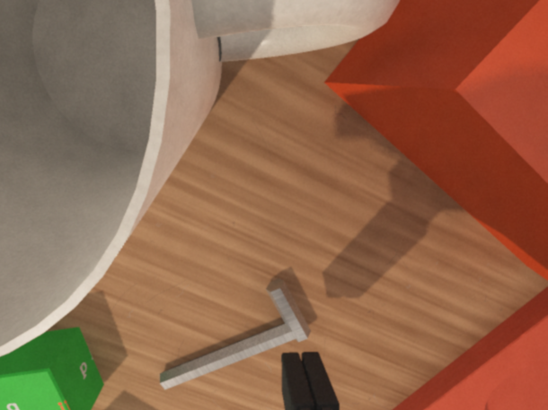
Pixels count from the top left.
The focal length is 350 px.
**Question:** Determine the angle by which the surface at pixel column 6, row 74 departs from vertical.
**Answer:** ~4°

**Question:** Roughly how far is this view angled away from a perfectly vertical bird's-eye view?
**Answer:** ~20°

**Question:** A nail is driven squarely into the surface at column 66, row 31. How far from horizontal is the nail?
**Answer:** ~90°

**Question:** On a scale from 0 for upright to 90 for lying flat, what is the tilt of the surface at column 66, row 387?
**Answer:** ~0°

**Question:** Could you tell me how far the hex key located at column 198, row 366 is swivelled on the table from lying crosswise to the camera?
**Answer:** ~25°

